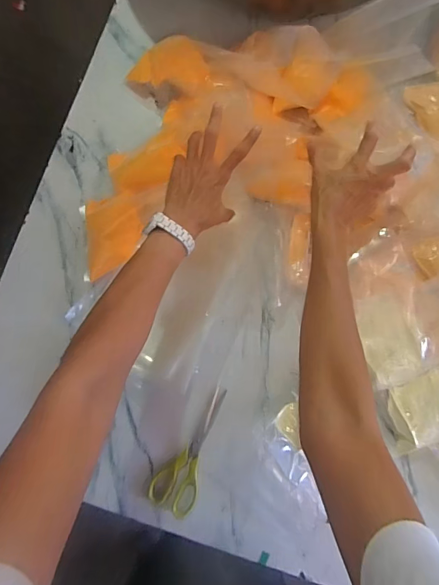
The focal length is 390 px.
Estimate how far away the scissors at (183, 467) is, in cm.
56.1
